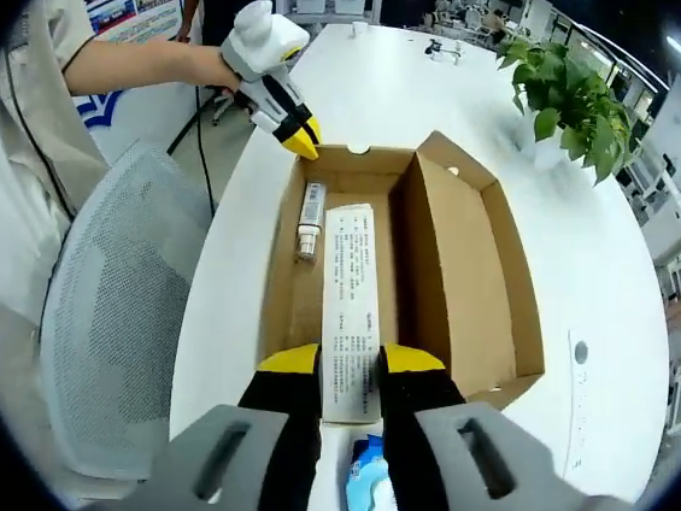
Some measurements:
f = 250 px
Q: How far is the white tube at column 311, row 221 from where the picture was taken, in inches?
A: 12.4 inches
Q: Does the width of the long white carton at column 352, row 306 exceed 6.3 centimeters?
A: No
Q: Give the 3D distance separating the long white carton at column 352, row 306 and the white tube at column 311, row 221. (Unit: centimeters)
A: 20.8 centimeters
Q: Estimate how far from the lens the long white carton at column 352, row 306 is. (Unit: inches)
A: 4.7 inches
